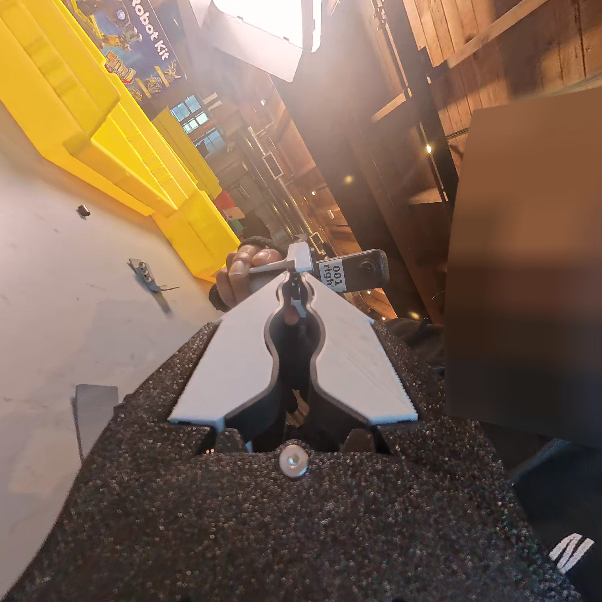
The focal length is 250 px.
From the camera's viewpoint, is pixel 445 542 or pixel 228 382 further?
pixel 228 382

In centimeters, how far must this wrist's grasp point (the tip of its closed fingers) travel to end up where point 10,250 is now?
17.8

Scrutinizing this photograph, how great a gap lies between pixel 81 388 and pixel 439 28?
369.3 cm

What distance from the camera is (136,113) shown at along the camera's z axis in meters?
0.444

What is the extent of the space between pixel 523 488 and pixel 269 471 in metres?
0.260

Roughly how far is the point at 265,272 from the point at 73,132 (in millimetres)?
249

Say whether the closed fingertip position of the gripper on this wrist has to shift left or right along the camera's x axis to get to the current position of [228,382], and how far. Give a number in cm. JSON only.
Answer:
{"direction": "left", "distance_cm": 2.1}

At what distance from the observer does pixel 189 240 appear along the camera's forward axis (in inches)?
18.25

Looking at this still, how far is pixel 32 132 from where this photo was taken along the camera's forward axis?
253 mm

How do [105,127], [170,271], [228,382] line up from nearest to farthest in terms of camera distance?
[228,382] → [170,271] → [105,127]

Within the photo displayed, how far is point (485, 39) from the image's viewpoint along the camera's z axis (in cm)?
188.7

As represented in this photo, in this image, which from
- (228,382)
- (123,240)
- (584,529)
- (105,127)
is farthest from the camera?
(105,127)

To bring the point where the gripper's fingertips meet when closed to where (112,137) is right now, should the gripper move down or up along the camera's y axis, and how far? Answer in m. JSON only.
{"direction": "up", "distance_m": 0.266}

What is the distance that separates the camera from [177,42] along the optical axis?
0.542 metres

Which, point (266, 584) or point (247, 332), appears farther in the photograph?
point (247, 332)

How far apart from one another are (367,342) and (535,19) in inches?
123.29

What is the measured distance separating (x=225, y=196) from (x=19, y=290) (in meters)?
3.629

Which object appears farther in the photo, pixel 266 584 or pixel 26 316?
pixel 26 316

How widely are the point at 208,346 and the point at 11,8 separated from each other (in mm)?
419

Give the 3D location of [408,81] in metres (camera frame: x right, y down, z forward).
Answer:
(1.052, -2.141, 2.466)

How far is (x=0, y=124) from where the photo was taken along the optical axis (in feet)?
0.750

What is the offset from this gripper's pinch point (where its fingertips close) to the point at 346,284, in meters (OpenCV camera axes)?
(0.054, -0.005, 0.151)

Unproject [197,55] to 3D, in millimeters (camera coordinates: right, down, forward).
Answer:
(-239, -567, 582)

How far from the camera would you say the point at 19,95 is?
251mm

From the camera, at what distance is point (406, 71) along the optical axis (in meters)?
2.417

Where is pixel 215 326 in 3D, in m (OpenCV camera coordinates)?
(-0.031, 0.009, 0.093)

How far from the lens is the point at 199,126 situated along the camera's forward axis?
462.3 centimetres
